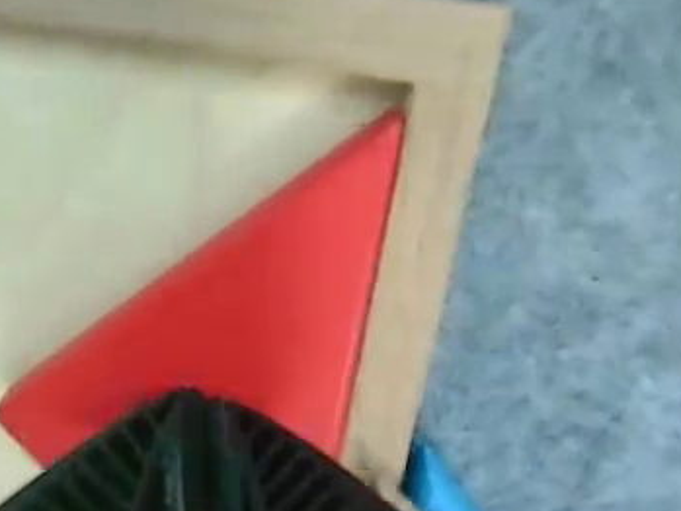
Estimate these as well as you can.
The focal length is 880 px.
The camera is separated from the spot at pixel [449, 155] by 4 inches.
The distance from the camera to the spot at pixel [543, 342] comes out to 5 inches.
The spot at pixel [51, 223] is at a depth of 5 inches.
